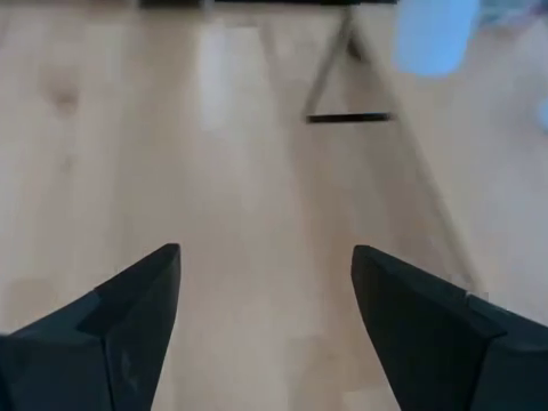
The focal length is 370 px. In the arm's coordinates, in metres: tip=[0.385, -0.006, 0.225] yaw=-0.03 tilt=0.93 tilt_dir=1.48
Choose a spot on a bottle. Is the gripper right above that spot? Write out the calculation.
Bottle: pixel (436, 22)
Spot straight below the gripper: (222, 374)
Error right in the picture ~ 0.077 m
Error up in the picture ~ 0.109 m
Picture right, in the arm's axes = (cos(yaw), sin(yaw)) = (cos(-0.03), sin(-0.03)) = (1.000, -0.030)
Picture up, in the arm's axes = (-sin(yaw), cos(yaw)) = (0.030, 1.000)
Move = error right * picture right + error up * picture up = 0.077 * (1.000, -0.030) + 0.109 * (0.030, 1.000) = (0.080, 0.107) m
Target = tip + move = (0.385, -0.006) + (0.080, 0.107) = (0.465, 0.101) m
Length of the move = sqrt(0.080**2 + 0.107**2) = 0.134 m
Lined up (within 0.02 m)? 0.134 >= 0.02, so no
